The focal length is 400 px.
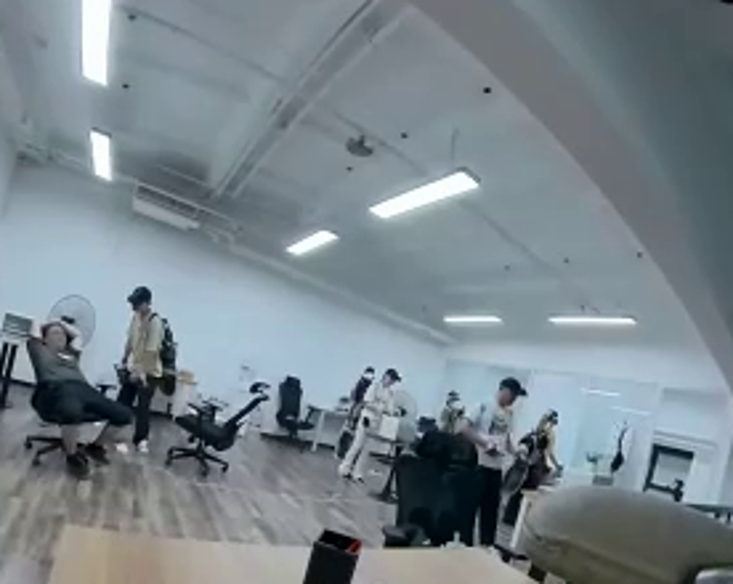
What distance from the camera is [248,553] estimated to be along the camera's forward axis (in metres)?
0.743

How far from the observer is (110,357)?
534.5 cm

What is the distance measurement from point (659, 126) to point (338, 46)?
2445 mm

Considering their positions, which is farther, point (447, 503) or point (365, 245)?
point (365, 245)

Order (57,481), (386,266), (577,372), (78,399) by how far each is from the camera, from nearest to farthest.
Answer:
(57,481) → (78,399) → (577,372) → (386,266)

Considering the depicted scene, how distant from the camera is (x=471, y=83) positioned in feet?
10.774

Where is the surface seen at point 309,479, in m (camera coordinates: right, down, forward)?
(-0.755, 2.350, 4.680)

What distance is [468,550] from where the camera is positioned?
1.111 metres

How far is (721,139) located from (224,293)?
6.287 m

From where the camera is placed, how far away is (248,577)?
0.637 meters

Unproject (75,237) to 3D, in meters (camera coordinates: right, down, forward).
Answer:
(-4.233, -0.987, 5.368)

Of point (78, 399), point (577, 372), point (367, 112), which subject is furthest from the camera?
point (577, 372)

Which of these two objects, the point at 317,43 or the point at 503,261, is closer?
the point at 317,43

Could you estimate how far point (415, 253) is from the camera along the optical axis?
6970 mm

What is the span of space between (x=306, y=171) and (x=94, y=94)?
263.7 centimetres

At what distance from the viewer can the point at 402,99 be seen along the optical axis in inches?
145.29

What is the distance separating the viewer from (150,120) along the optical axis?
14.641 ft

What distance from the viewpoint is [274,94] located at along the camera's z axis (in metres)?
3.731

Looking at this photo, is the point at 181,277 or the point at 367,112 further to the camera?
the point at 181,277

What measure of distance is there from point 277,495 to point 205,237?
14.224 feet

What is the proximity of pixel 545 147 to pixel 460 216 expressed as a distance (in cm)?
183.5

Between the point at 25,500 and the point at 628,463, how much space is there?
6809 mm

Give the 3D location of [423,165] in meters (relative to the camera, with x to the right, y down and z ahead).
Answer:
(0.633, -1.450, 4.628)
